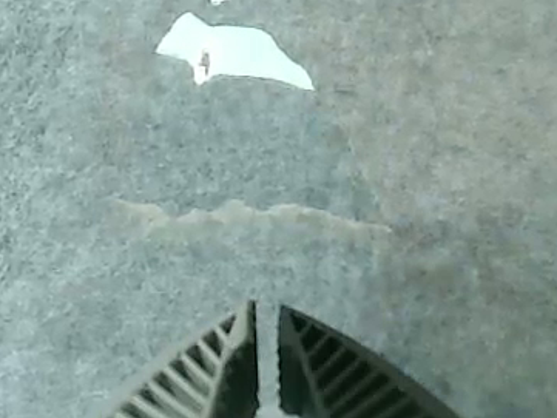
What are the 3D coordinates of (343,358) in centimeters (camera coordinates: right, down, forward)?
(1.1, 2.5, 11.4)

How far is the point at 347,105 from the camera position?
0.181 meters

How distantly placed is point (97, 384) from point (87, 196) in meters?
0.052

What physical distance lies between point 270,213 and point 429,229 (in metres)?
0.041

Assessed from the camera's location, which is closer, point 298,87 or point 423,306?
point 423,306

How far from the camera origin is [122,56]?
8.14 inches

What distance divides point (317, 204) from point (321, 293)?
23 millimetres

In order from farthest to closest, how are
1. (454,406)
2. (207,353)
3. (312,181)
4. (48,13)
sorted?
(48,13) → (312,181) → (454,406) → (207,353)

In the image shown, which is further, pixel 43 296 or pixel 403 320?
pixel 43 296

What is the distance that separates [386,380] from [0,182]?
0.147m

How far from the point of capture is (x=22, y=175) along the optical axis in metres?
0.208

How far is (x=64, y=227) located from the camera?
199 millimetres

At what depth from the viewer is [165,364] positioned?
4.41 inches

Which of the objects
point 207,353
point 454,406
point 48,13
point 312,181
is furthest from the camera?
point 48,13

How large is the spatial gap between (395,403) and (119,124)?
0.424 ft

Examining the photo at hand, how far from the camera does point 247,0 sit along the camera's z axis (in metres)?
0.198

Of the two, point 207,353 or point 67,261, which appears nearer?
point 207,353

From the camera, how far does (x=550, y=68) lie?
166 millimetres

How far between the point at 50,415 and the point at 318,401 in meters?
0.108

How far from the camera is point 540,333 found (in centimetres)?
15.3

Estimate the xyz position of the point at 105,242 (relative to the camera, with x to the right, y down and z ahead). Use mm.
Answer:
(-47, 9, 194)

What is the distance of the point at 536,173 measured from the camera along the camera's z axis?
0.161m

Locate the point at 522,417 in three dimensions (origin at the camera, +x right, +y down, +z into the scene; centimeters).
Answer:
(5.3, 4.5, 15.0)
